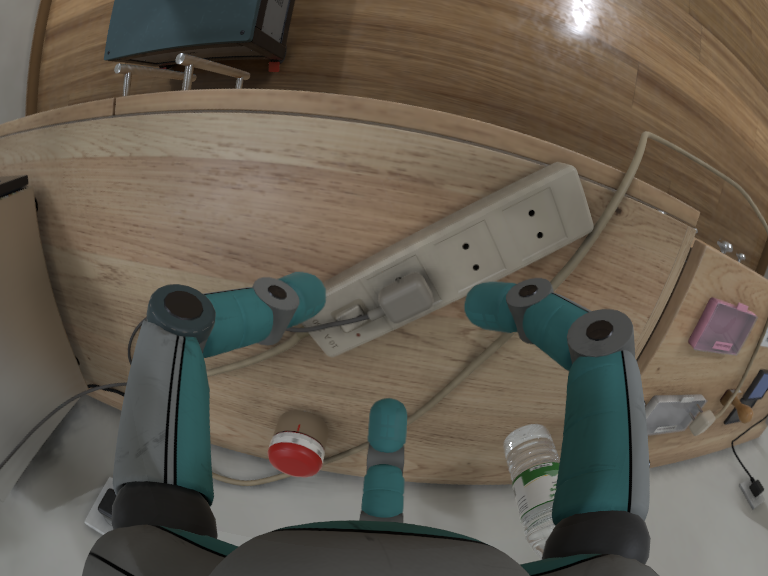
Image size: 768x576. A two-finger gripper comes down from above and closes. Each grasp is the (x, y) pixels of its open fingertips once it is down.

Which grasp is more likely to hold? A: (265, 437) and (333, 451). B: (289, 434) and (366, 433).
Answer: A

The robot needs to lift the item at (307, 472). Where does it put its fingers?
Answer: [[264, 432], [334, 452]]

